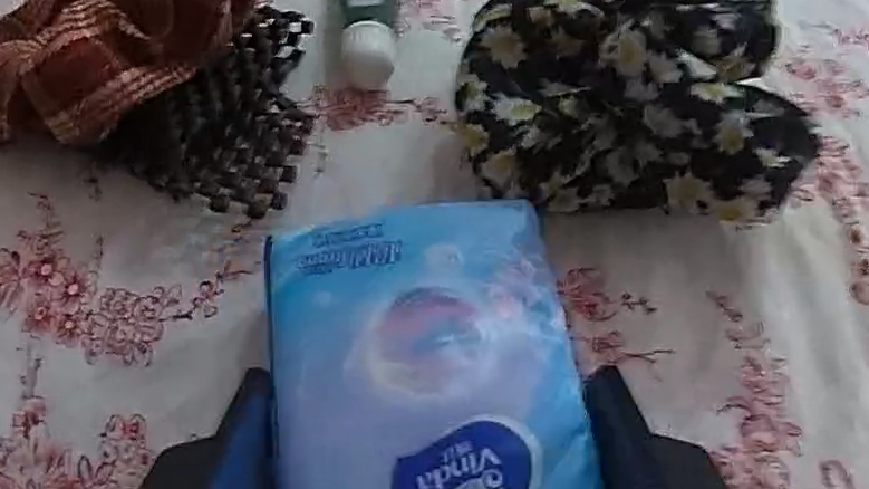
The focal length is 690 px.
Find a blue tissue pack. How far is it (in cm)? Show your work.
Position in the image: (427, 386)
Edges: (271, 435), (581, 391)
Apparent size = sqrt((581 - 271)^2 + (435 - 391)^2) = 313 px
Real size ≈ 5.0 cm
Distance from the camera = focal length * real size / apparent size = 690 * 5.0 / 313 = 11.0 cm
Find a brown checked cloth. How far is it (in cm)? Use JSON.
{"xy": [107, 29], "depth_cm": 13.6}
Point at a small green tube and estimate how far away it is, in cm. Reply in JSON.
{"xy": [366, 12], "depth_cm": 18.2}
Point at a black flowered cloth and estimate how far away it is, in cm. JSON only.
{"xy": [629, 85], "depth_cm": 12.2}
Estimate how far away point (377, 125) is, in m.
0.171
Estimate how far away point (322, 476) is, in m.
0.098
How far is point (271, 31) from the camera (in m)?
0.172
